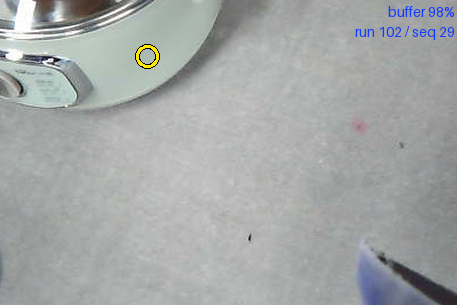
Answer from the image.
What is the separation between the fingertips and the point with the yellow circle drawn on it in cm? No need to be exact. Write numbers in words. twenty-seven centimetres
